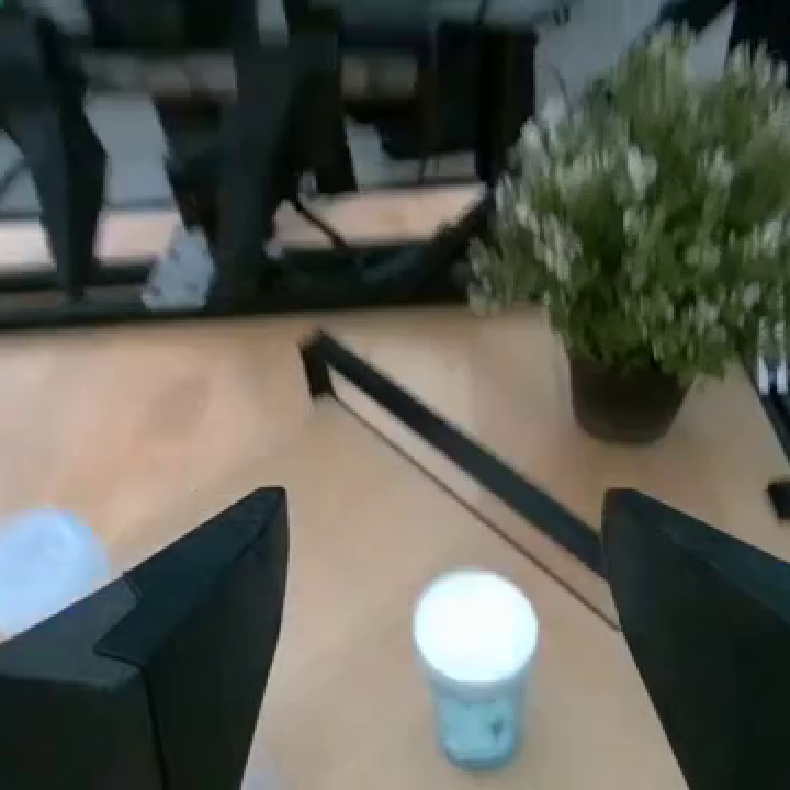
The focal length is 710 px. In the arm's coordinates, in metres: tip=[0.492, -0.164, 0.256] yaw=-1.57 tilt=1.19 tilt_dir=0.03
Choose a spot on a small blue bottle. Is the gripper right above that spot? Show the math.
Small blue bottle: at (472, 663)
Spot straight below the gripper: (448, 688)
Error right in the picture ≈ 0.006 m
Error up in the picture ≈ 0.004 m
Picture right, in the arm's axes = (cos(yaw), sin(yaw)) = (cos(-1.57), sin(-1.57)) = (0.001, -1.000)
Picture up, in the arm's axes = (-sin(yaw), cos(yaw)) = (1.000, 0.001)
Move = error right × picture right + error up × picture up = 0.006 × (0.001, -1.000) + 0.004 × (1.000, 0.001) = (0.004, -0.006) m
Target = tip + move = (0.492, -0.164) + (0.004, -0.006) = (0.496, -0.170) m
Length of the move = √(0.004² + (-0.006)²) = 0.007 m
Lined up (within 0.02 m)? 0.007 < 0.02, so yes
